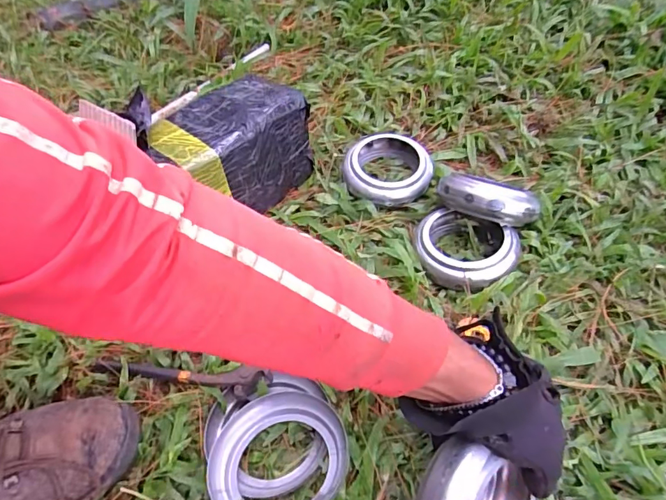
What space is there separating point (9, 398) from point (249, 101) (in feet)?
1.540

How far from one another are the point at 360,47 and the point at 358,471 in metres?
0.791

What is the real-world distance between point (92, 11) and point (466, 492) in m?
1.270

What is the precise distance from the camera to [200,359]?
545mm

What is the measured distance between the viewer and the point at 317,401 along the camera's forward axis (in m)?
0.476

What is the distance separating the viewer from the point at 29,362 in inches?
21.53

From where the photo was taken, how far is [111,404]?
0.467m

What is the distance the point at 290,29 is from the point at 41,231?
0.942 metres

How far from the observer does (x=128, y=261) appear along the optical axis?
0.679ft

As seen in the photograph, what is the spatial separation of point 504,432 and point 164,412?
34.7 centimetres

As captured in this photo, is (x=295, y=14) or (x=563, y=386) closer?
(x=563, y=386)

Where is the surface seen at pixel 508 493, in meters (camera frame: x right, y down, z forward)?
(0.159, 0.221, 0.413)

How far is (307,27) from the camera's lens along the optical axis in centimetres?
100.8

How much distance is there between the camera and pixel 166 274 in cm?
22.1

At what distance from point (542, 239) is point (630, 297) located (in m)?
0.119

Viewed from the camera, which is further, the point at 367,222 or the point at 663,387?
the point at 367,222

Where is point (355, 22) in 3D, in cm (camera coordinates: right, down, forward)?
(4.6, -47.3, 94.6)

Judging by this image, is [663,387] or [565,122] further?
[565,122]

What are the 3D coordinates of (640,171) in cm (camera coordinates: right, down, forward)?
(44.4, -11.4, 65.9)

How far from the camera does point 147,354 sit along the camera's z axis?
54.6 cm

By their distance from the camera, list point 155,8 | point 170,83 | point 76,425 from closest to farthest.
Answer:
point 76,425 < point 170,83 < point 155,8

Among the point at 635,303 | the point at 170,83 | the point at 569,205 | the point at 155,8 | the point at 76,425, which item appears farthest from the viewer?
the point at 155,8

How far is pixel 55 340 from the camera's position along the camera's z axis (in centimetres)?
55.6
